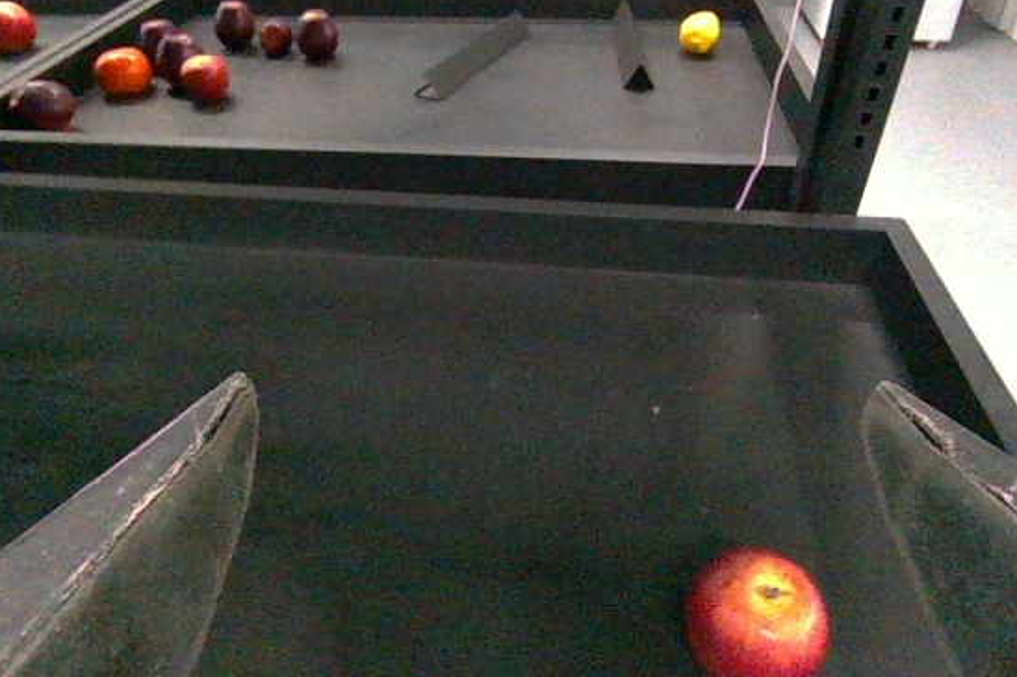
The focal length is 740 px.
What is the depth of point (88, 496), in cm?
7.2
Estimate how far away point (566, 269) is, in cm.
80.8
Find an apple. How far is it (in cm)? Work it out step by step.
Location: (758, 614)
Edge pixels: (685, 612), (826, 612)
Size in pixels = 826 - 685 = 141 px
Physical size ≈ 8.0 cm
Distance from the camera = focal length × physical size / size in pixels = 740 × 8.0 / 141 = 42.0 cm
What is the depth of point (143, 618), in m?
0.074
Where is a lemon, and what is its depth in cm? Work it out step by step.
Location: (702, 30)
Edge pixels: (700, 12), (700, 58)
Size in pixels = 58 - 12 = 46 px
Physical size ≈ 8.2 cm
Distance from the camera = focal length × physical size / size in pixels = 740 × 8.2 / 46 = 131.9 cm
